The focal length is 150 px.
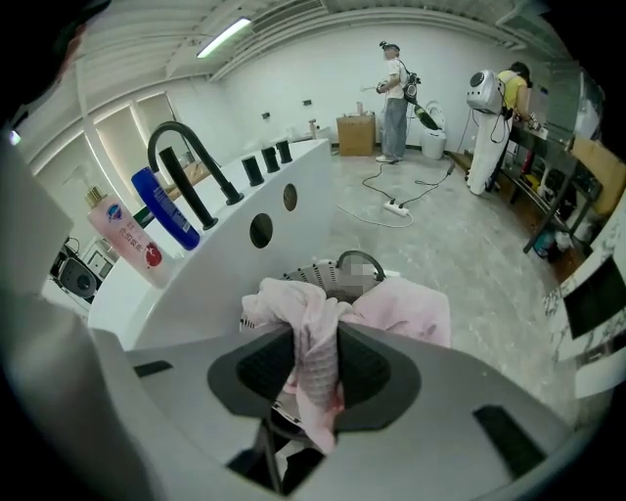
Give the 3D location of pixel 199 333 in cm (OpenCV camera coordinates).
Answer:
(-27.8, 19.5, 26.5)

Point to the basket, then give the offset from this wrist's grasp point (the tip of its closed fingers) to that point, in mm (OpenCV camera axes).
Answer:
[318,274], offset (10, 15, 311)

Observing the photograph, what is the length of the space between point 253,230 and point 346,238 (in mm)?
745

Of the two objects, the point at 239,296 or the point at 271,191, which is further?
the point at 271,191

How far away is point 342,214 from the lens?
1.23m

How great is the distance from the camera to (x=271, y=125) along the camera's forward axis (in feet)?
10.15

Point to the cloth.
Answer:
(405, 308)

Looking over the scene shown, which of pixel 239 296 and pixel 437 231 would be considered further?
pixel 437 231

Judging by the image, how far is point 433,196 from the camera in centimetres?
122.7

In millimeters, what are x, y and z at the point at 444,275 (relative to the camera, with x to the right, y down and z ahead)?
(756, 148, 710)

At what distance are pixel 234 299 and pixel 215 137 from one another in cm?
464.6

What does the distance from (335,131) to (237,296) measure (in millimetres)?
3788

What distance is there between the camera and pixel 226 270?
335 mm

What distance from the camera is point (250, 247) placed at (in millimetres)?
407

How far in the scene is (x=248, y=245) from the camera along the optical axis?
0.40 metres

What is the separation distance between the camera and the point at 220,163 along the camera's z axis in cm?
325.5

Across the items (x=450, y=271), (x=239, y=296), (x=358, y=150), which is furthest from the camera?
(x=358, y=150)

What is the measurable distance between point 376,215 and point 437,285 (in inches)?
27.51

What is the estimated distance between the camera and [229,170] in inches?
32.89
